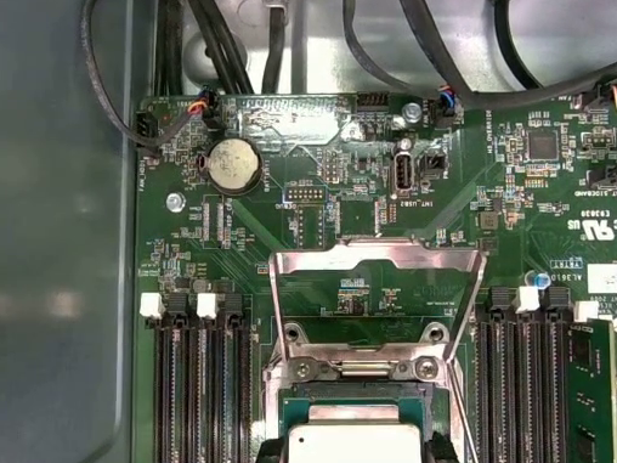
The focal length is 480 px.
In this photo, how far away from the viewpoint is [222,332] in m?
0.183

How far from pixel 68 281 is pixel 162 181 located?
60mm

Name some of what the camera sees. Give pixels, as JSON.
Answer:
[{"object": "cpu cover", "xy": [373, 264]}]

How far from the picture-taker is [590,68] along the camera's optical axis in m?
0.207

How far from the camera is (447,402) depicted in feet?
0.587

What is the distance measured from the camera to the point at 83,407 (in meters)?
0.155

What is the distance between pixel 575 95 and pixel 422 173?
71 mm

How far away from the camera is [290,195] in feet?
0.629

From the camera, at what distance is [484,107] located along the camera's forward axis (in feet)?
0.593

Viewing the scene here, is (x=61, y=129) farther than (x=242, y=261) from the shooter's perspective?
No

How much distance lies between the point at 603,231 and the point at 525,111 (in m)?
0.056

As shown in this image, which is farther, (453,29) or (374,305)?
(453,29)

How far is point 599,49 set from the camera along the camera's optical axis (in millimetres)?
207

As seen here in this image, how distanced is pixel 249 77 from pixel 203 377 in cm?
12.9

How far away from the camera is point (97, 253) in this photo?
16.9cm

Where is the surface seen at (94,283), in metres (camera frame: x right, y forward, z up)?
(-0.073, 0.165, -0.018)

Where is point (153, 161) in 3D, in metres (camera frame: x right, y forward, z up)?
(-0.062, 0.196, 0.028)

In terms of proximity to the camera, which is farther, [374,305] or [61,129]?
[374,305]
